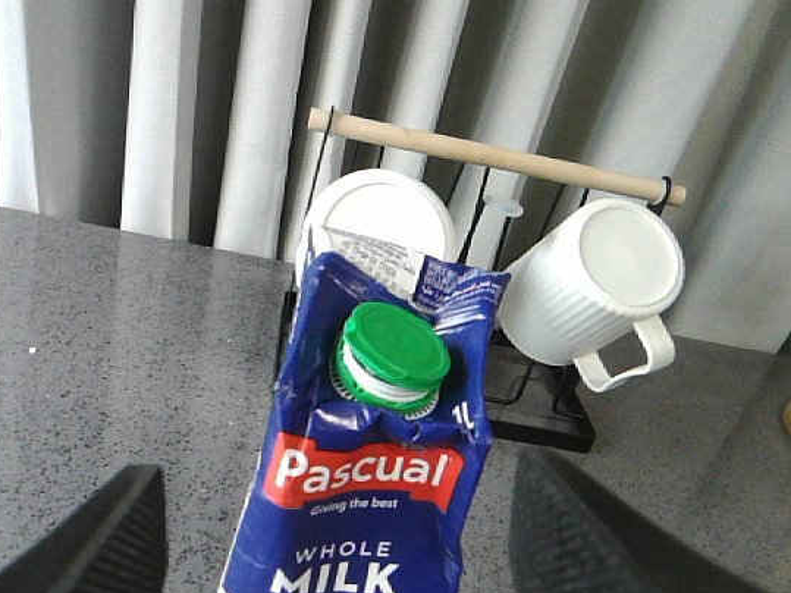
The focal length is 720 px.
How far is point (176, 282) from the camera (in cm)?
58.1
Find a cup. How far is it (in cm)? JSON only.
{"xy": [599, 279], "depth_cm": 41.2}
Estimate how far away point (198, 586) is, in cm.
34.1
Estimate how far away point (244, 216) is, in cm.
63.2
